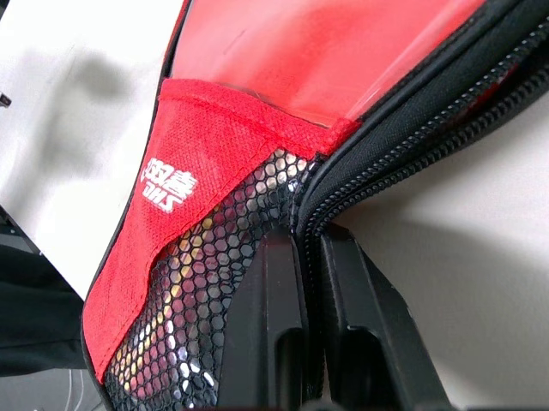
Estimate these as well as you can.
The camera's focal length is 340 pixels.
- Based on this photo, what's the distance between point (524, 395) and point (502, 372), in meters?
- 0.006 m
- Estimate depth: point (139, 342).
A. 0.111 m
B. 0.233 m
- A
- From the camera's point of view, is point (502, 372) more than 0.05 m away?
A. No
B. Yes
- B
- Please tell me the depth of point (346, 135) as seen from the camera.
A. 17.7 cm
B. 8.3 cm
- B
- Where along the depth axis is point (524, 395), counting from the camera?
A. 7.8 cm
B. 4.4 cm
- A
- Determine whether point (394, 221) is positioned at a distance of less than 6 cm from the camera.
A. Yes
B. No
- B
